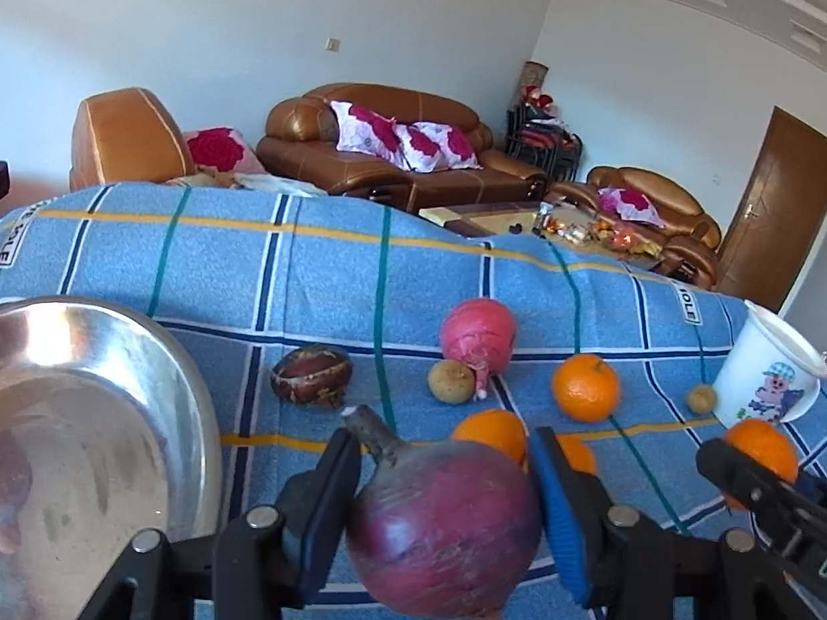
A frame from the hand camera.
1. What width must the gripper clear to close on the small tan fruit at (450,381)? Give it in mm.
Approximately 29 millimetres.
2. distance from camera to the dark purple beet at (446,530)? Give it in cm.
Approximately 8.2 centimetres.
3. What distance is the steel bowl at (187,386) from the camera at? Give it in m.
Approximately 0.156 metres.
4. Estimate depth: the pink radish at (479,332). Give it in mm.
Approximately 245 millimetres.
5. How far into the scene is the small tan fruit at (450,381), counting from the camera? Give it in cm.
Approximately 23.6 centimetres.
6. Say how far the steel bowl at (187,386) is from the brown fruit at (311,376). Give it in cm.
Approximately 6.2 centimetres.
